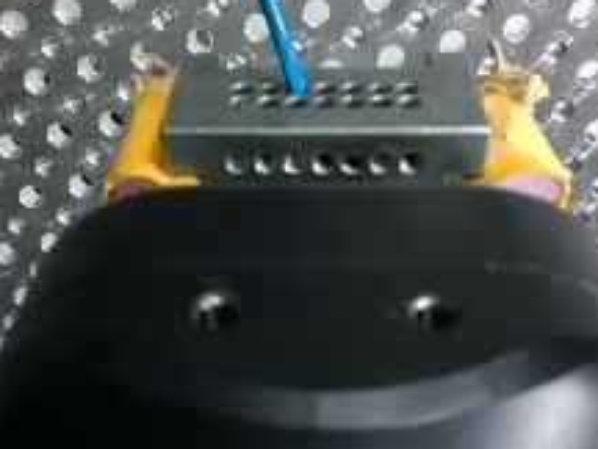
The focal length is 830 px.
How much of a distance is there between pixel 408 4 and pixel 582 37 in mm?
56

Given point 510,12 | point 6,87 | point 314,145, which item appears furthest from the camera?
point 6,87

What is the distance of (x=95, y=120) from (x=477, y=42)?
134mm

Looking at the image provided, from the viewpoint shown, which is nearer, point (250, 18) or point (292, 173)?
point (292, 173)

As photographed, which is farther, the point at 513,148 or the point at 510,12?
the point at 510,12

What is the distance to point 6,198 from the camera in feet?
1.023

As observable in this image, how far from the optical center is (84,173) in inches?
11.95

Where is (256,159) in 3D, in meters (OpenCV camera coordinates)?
(-0.006, -0.010, 0.121)

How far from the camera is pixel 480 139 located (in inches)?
4.56

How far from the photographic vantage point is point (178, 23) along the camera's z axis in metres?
0.275

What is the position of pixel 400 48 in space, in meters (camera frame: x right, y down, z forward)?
(0.033, -0.058, 0.271)

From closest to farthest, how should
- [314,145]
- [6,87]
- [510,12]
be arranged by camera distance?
[314,145] → [510,12] → [6,87]

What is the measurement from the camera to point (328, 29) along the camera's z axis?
10.65 inches

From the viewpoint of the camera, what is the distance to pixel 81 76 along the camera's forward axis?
287 mm

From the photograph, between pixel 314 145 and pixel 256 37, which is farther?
pixel 256 37

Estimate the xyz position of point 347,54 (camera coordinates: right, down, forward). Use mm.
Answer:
(16, -56, 274)

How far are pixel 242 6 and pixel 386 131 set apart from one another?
16.7 centimetres

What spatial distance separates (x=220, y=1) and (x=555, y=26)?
0.108 metres

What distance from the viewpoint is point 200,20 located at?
0.898 feet

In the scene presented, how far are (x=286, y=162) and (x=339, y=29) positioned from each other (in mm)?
159

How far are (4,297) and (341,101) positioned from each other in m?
0.250

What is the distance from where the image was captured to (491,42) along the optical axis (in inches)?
10.52

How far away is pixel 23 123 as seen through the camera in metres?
0.297
